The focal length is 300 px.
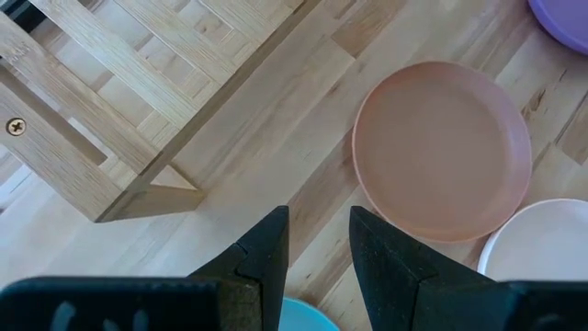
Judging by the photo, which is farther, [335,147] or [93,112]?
[335,147]

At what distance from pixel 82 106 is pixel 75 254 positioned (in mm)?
220

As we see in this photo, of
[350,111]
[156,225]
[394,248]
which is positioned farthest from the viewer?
[350,111]

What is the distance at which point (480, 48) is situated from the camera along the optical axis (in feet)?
1.11

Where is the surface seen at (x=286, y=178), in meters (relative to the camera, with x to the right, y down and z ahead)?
(-0.010, 0.011, 0.307)

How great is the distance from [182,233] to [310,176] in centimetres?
14.0

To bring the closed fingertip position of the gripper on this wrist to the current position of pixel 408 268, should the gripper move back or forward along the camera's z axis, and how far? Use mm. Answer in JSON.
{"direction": "back", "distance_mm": 45}

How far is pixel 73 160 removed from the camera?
132 mm

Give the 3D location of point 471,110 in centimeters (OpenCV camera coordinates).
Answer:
(19.6, -6.4, 32.9)

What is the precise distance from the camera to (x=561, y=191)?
1.063ft

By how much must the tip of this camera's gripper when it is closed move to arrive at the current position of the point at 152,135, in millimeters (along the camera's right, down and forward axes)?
(-76, -34, 26)

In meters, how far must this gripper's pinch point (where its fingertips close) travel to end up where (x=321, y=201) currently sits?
0.20

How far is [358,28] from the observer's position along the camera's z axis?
0.33 metres

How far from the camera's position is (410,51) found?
1.092 feet

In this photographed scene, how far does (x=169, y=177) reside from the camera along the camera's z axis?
0.964 ft

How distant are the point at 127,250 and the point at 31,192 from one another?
0.362 feet

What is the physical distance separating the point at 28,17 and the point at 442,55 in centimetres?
44.8

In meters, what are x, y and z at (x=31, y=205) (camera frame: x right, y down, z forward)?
(-0.259, 0.037, 0.288)

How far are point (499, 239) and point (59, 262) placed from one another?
1.441ft

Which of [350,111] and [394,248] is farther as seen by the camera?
[350,111]

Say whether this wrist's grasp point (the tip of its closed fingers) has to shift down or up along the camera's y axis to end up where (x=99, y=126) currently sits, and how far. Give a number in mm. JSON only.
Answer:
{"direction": "up", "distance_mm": 38}

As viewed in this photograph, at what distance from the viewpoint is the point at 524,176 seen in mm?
309

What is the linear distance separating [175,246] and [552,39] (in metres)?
0.48

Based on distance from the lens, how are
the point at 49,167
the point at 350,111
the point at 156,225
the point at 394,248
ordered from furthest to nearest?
the point at 350,111 → the point at 156,225 → the point at 49,167 → the point at 394,248

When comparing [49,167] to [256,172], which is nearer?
[49,167]

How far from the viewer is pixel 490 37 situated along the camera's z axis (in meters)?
0.34

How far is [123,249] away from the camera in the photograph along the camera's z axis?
0.948 feet
